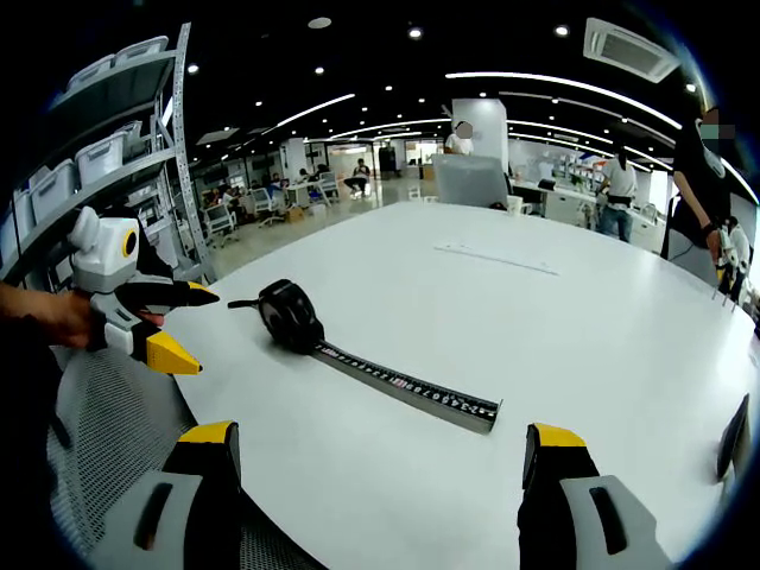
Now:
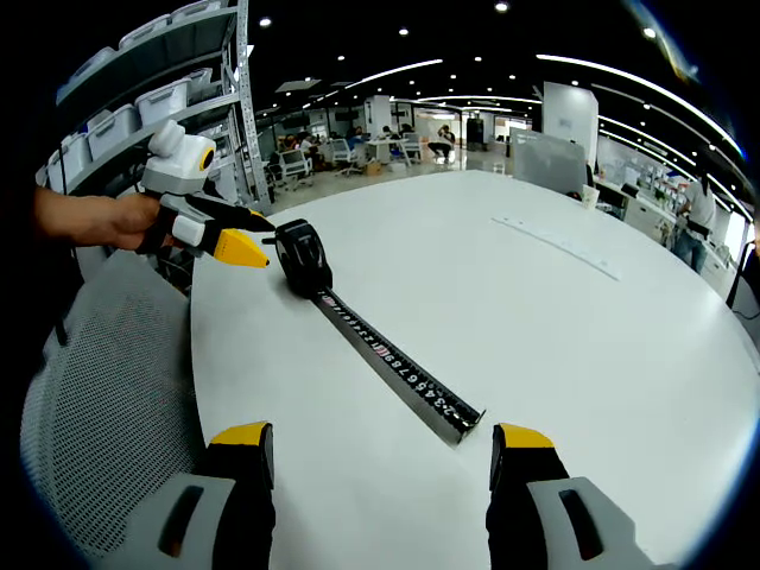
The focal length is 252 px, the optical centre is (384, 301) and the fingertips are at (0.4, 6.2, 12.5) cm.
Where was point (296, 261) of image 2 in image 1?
[291, 321]
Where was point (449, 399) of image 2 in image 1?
[471, 402]
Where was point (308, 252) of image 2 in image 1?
[303, 311]
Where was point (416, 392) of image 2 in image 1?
[444, 405]
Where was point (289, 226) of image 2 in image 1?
[275, 288]
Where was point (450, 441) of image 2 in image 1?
[481, 430]
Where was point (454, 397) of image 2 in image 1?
[474, 399]
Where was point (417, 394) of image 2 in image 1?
[445, 406]
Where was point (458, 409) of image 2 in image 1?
[480, 406]
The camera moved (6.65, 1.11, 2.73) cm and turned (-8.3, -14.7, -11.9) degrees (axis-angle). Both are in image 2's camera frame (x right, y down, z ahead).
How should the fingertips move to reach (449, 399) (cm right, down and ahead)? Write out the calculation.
Same point in image 1: (471, 402)
Lens distortion: small
With the camera's turn undone = (471, 402) rotated by (8.3, 14.7, 11.9) degrees = (523, 394)
Disparity in x = 523 - 449 = 74 px
Pixels from centre = 523 - 384 = 139 px
Depth = (focal length · move right - pixels from centre · move ahead) / disparity = (252 · 6.65 - 139 · 2.73) / 74 = (1675.8 - 379.47) / 74 = 1296.33 / 74 = 17.5 cm
Right of the camera ≈ 4.9 cm
Down from the camera ≈ 7.4 cm
From the fingertips = (right, down, depth) - fingertips = (4.9, 7.4, 17.5) - (0.4, 6.2, 12.5) = (4.5, 1.2, 5.0) cm
Would closing now pinch that exact spot? no
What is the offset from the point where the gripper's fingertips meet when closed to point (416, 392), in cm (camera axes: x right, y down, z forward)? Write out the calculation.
Same point in image 1: (444, 405)
Lens distortion: small
With the camera's turn undone = (444, 405) rotated by (8.3, 14.7, 11.9) degrees = (492, 389)
Disparity in x = 492 - 416 = 76 px
Pixels from centre = 492 - 384 = 108 px
Depth = (focal length · move right - pixels from centre · move ahead) / disparity = (252 · 6.65 - 108 · 2.73) / 76 = (1675.8 - 294.84) / 76 = 1380.96 / 76 = 18.2 cm
Right of the camera ≈ 2.4 cm
Down from the camera ≈ 6.9 cm
From the fingertips = (right, down, depth) - fingertips = (2.4, 6.9, 18.2) - (0.4, 6.2, 12.5) = (2.0, 0.7, 5.7) cm
Would closing now pinch that exact spot? no
